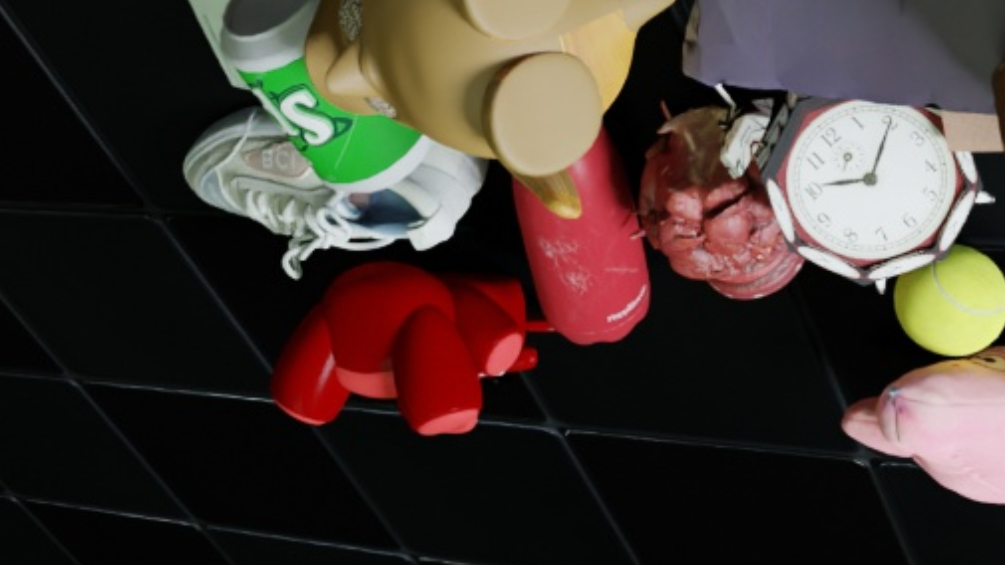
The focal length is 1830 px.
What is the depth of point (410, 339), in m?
1.180
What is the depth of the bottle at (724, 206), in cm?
107.3
